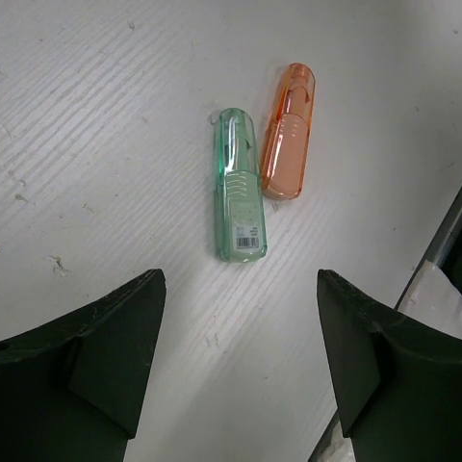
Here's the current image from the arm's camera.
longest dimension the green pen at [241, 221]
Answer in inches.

It's 3.3 in long.

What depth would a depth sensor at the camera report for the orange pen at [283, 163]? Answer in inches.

That's 8.5 in.

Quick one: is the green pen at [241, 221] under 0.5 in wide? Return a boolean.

False

